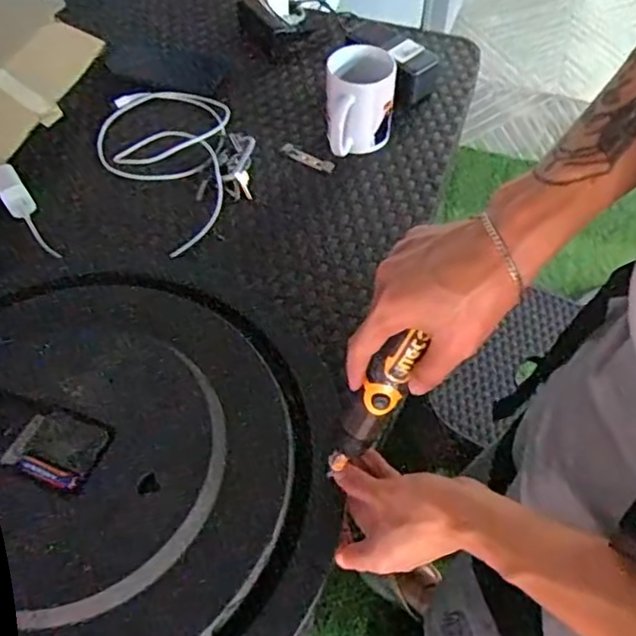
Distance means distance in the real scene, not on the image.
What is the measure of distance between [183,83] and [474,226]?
574mm

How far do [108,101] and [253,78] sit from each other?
191 mm

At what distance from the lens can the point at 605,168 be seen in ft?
1.077

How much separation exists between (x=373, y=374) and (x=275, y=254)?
0.902 feet

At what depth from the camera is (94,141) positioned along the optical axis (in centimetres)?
75.0

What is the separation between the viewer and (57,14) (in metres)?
0.773

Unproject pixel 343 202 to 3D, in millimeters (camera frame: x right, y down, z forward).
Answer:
(31, -137, 715)

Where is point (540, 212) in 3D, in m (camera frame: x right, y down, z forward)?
(0.125, -0.059, 0.337)

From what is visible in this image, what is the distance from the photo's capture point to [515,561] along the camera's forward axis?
34.7 centimetres

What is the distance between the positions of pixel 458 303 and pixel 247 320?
0.289 metres

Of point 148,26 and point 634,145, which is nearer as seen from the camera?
point 634,145

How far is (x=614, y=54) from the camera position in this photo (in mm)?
1593

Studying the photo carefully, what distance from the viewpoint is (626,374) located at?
385 mm

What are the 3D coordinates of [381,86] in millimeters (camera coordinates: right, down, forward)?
(72, -264, 688)

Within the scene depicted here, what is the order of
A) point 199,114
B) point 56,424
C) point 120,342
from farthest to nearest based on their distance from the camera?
point 199,114, point 120,342, point 56,424

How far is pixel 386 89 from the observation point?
693 millimetres

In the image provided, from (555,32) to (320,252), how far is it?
4.616 feet

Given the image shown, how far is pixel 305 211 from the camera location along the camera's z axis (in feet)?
2.314

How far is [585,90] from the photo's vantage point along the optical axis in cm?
154.6

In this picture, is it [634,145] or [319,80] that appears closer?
[634,145]

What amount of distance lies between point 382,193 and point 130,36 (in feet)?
1.382

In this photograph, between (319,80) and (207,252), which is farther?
(319,80)

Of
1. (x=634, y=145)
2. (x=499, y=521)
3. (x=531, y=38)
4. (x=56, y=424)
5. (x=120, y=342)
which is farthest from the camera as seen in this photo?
(x=531, y=38)
